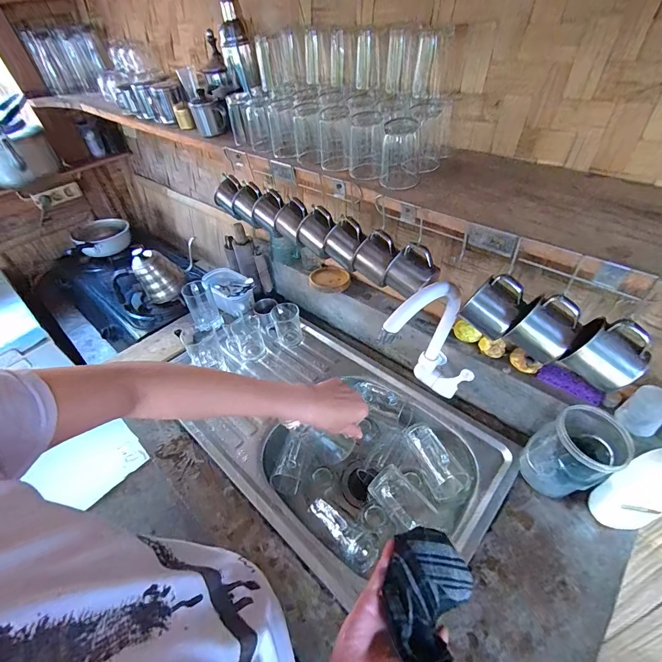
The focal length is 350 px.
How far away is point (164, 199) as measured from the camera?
54.08 inches

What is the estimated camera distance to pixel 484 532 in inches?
21.54

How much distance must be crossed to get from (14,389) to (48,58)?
1.235m

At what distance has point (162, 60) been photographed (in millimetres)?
931

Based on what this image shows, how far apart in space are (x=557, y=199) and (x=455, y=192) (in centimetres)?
12.3

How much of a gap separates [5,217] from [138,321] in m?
0.663

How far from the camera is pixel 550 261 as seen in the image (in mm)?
389

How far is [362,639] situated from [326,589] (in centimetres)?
15.2

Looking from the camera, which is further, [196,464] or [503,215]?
[196,464]

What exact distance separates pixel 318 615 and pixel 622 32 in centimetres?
81.8

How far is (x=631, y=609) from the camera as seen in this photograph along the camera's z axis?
2.240ft

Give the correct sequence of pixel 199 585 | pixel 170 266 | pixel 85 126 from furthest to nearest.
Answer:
1. pixel 85 126
2. pixel 170 266
3. pixel 199 585

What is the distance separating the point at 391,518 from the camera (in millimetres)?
598

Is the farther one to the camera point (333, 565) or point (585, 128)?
point (333, 565)

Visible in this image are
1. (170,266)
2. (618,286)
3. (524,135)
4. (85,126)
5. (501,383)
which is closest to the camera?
(618,286)

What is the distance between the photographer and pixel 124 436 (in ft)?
4.712

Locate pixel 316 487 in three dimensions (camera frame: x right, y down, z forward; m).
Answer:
(-0.028, 0.311, 0.685)

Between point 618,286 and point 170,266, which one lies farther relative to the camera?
point 170,266

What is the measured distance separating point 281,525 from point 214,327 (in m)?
0.542

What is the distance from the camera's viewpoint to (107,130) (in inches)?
47.87

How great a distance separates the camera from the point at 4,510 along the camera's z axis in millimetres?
211

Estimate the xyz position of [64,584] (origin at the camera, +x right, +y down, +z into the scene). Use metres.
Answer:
(-0.160, 0.152, 0.207)

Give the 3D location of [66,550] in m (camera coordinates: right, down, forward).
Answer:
(-0.172, 0.142, 0.224)
